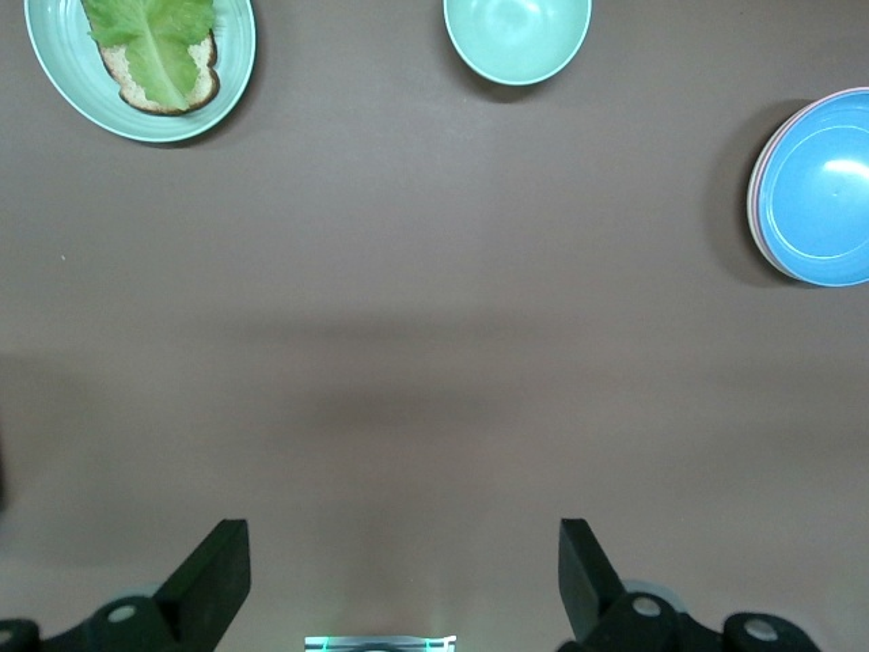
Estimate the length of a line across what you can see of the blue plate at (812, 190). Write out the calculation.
True size ≈ 18.6 cm
Edges: (813, 105), (813, 283)
Apparent size = 283 − 105 = 178 px
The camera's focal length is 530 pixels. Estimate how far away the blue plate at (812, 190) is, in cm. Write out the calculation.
Distance from the camera = focal length × true size / apparent size = 530 × 18.6 / 178 = 55.4 cm
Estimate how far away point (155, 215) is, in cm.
53.9
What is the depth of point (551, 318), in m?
0.594
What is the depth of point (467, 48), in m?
0.494
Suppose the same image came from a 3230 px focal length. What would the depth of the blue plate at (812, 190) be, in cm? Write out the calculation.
Distance from the camera = focal length × true size / apparent size = 3230 × 18.6 / 178 = 337.5 cm
